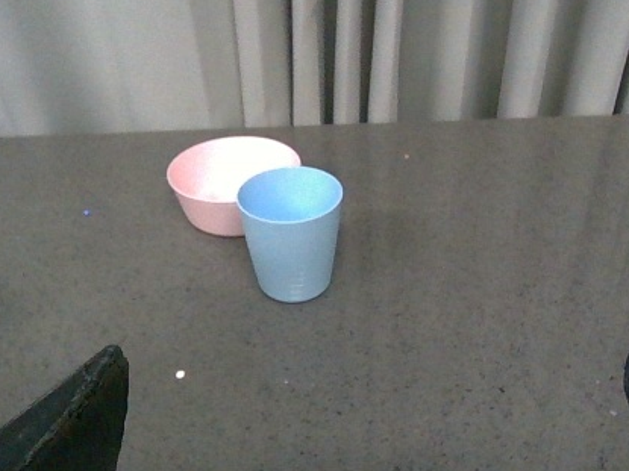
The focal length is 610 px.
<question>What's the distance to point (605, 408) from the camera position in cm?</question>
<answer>36.6 centimeters</answer>
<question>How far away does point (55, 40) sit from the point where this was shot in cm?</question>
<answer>65.9 centimeters</answer>
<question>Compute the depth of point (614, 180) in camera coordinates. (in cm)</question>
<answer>59.2 centimeters</answer>
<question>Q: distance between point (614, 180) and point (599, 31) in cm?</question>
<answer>18.0 centimeters</answer>
